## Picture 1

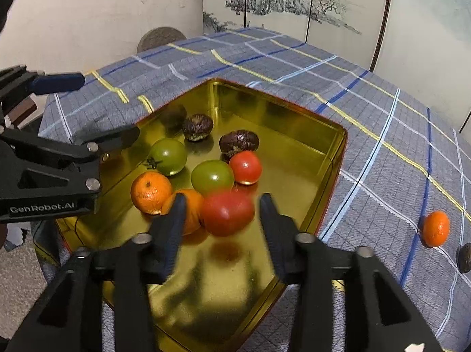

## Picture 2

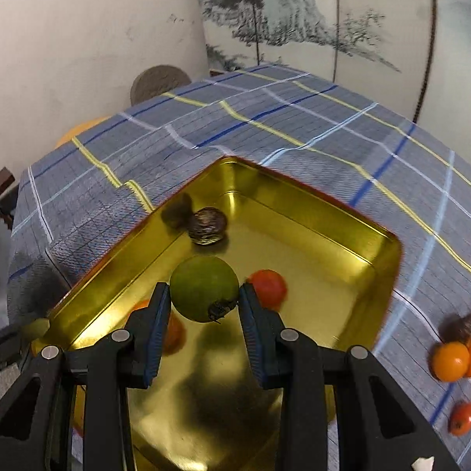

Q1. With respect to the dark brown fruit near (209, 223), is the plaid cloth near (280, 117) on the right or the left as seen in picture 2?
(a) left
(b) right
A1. b

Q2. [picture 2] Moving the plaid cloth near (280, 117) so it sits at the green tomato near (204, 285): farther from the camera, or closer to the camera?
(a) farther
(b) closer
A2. b

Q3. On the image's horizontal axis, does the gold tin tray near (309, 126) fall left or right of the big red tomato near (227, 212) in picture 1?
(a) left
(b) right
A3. b

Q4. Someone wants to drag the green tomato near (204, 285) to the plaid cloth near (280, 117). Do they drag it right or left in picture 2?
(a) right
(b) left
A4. a

